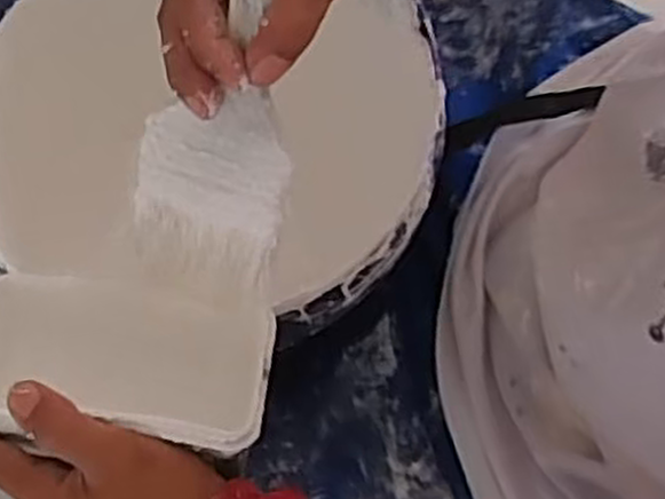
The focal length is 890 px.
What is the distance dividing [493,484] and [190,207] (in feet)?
0.760

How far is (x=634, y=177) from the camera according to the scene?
1.406ft

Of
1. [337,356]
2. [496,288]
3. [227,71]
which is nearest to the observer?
[227,71]

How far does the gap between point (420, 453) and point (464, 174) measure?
0.565ft

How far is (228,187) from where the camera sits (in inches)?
16.33

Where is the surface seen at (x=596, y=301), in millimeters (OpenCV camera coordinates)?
(102, 20, 388)

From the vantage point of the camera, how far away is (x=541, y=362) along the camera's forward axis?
483 mm

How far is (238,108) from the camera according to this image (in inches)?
15.75

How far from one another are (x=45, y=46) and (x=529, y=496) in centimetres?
43.9

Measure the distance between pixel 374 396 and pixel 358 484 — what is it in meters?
0.059

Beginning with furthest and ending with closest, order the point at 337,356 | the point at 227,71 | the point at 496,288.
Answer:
1. the point at 337,356
2. the point at 496,288
3. the point at 227,71

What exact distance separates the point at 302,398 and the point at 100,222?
9.26 inches

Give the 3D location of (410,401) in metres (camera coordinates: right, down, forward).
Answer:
(0.044, 0.092, 0.573)

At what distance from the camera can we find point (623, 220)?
1.364 feet

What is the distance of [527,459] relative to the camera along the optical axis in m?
0.509

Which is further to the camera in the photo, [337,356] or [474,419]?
[337,356]

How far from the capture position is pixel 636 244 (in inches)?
15.49

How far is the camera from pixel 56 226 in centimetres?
70.4

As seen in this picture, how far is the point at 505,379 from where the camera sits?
1.671 ft

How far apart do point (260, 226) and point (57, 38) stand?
1.025ft

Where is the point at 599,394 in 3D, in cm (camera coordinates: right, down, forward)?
(11.0, 6.1, 41.8)

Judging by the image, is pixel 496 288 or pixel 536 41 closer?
pixel 496 288
